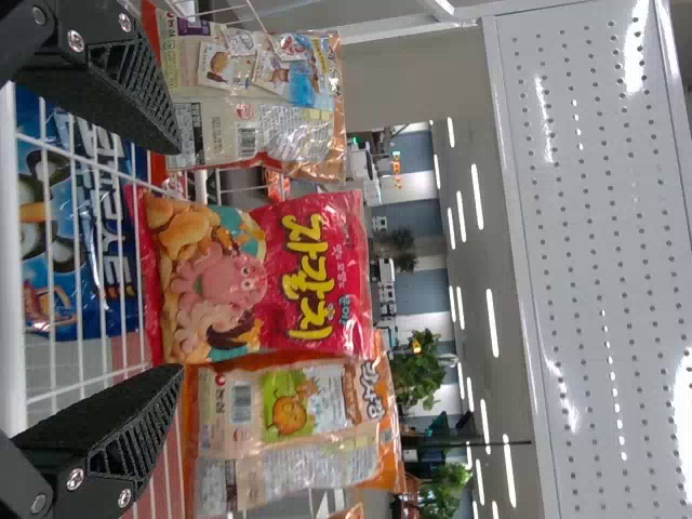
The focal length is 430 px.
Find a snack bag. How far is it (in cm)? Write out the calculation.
Location: (270, 276)
Edges: (145, 279), (367, 272)
Size in the image = sqrt((367 - 145)**2 + (279 - 272)**2) = 222 px
Real size ~ 20.9 cm
Distance from the camera = focal length * real size / size in the image = 430 * 20.9 / 222 = 40.5 cm
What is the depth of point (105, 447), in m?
0.103
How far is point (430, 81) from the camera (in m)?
1.816
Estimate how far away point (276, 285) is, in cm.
38.0
